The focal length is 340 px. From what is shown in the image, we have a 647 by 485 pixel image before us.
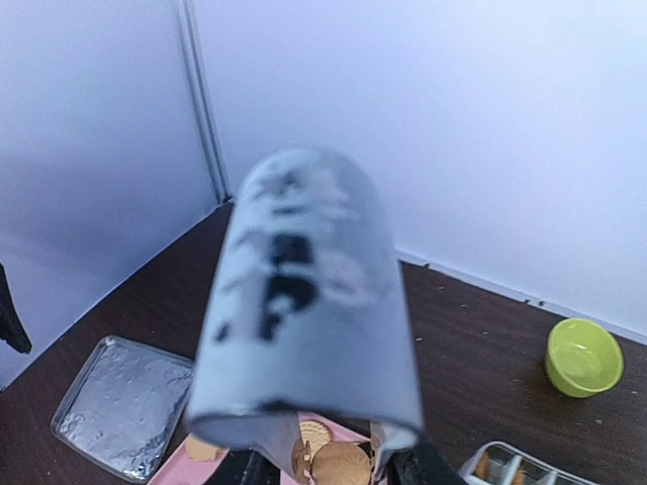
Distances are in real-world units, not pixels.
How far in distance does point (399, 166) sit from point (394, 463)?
0.48m

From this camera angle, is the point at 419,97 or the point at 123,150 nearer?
the point at 419,97

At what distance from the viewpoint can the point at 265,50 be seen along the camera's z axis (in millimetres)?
508

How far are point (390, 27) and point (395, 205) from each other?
279 millimetres

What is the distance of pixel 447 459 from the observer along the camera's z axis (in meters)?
0.31

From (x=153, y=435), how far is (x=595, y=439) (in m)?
0.55

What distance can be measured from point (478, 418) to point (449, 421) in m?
0.04

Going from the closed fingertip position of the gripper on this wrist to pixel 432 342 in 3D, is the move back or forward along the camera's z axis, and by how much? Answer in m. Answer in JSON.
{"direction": "forward", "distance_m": 0.342}

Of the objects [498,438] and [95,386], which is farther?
[95,386]

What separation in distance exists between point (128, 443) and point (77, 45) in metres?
0.59

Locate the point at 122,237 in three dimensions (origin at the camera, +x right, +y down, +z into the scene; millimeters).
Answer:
(-400, -4, 587)

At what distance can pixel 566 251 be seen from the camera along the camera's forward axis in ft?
1.37

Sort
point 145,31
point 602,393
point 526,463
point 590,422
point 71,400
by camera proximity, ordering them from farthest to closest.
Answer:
point 145,31 → point 71,400 → point 602,393 → point 590,422 → point 526,463

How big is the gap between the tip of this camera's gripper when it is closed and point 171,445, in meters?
0.36

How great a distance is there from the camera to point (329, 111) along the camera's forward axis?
518mm

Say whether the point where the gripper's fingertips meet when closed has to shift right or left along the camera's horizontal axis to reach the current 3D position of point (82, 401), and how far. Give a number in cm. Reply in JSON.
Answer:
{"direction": "left", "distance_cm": 35.0}

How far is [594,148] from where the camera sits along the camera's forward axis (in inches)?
12.80

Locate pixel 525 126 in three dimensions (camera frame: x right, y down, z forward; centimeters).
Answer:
(24.8, -14.3, 36.8)

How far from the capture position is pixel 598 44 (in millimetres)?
257

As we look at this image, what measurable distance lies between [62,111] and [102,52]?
12.1 centimetres

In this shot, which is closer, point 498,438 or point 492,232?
point 498,438

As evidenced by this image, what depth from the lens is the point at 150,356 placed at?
1.406 feet

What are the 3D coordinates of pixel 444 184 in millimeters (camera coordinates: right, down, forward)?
(170, -82, 482)

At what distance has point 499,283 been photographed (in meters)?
0.52

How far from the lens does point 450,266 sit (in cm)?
55.5

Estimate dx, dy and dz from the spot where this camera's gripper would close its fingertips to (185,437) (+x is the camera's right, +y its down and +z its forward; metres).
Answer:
(-0.172, 0.181, 0.247)

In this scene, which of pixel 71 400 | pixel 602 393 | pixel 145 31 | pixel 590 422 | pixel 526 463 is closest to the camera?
pixel 526 463
